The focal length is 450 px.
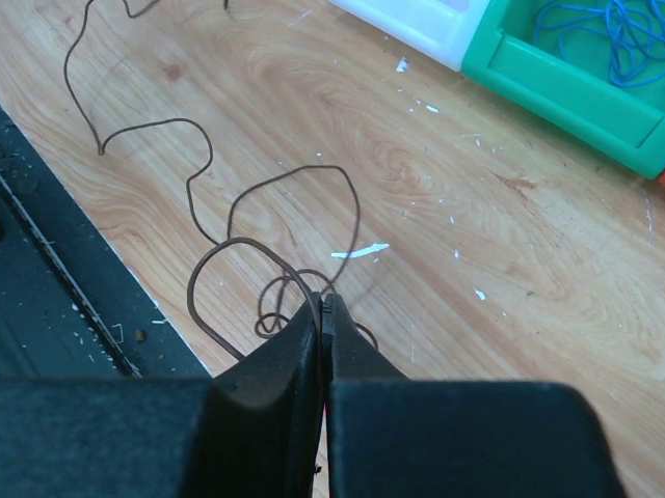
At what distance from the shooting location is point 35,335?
0.284 metres

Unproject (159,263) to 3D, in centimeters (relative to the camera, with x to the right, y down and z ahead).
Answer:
(-11.0, 0.9, 28.6)

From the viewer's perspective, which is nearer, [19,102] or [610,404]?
[610,404]

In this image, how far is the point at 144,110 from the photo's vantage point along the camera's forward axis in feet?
1.094

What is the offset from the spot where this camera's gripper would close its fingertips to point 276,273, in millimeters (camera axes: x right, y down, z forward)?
(-31, -4, 119)

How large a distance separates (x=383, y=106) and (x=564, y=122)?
0.112m

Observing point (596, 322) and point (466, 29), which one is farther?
point (466, 29)

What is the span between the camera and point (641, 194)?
0.796 feet

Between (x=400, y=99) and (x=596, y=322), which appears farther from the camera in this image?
(x=400, y=99)

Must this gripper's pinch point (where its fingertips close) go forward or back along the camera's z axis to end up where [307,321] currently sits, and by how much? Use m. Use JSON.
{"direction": "back", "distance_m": 0.034}

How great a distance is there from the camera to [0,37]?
1.298 feet

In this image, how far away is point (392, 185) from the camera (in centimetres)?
27.4

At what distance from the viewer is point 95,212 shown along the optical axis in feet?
1.017

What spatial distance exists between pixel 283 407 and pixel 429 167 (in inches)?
9.34

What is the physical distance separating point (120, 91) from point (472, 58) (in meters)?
0.261

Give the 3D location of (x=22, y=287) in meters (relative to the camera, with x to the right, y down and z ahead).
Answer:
(-0.205, 0.026, 0.299)

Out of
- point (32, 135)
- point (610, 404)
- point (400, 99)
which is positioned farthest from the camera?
point (32, 135)

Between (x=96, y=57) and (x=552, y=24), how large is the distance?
1.133 feet

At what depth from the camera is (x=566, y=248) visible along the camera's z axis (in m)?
0.240

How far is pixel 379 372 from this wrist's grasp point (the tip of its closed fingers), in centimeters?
6.9

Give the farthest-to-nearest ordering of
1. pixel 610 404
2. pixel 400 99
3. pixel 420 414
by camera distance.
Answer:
pixel 400 99, pixel 610 404, pixel 420 414

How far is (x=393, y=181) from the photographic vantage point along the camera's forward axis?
0.275 meters

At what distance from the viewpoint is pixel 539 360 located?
0.735 ft

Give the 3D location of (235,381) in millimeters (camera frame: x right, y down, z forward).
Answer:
(-16, 23, 76)

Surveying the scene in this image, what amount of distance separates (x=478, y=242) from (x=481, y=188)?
34mm

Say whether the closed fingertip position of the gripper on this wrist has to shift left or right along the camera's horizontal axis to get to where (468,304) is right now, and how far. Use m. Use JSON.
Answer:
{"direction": "right", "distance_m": 0.076}

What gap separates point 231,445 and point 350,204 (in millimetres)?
237
